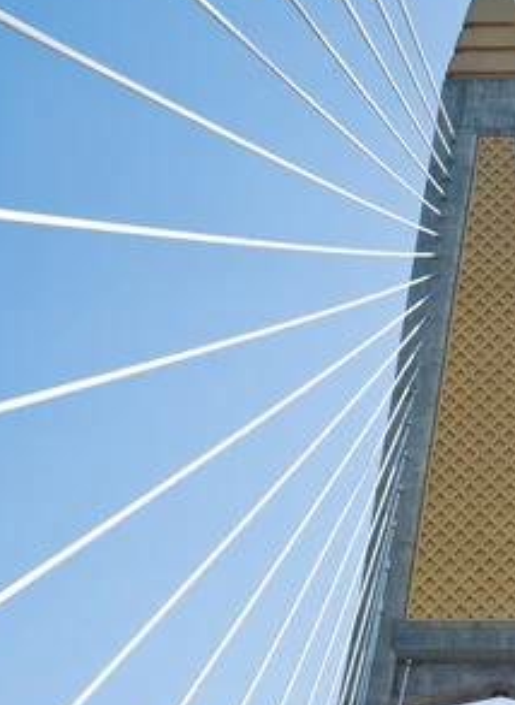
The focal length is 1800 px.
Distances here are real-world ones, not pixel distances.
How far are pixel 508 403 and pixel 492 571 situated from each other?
217 cm

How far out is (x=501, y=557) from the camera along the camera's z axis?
2182cm

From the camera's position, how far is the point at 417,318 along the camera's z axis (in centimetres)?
2302

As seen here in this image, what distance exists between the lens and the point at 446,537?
72.3ft

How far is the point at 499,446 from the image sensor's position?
22.3 m

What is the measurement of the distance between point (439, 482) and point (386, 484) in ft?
2.43

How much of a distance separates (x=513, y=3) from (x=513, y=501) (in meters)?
7.52

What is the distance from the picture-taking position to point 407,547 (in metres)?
21.9

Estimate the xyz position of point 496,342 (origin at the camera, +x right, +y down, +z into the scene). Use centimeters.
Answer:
(304, -12, 2277)

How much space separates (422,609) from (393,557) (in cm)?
74

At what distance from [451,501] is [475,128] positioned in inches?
206

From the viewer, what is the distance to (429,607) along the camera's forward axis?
854 inches

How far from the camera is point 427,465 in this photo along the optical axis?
73.3 feet

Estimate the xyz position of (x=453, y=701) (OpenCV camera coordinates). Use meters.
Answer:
(2.37, 4.22, 21.60)

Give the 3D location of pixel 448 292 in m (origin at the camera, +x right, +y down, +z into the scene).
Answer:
(2.45, -0.77, 23.01)

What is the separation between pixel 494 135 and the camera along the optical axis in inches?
945

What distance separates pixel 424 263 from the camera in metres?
23.3

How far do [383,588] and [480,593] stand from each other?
3.84 feet
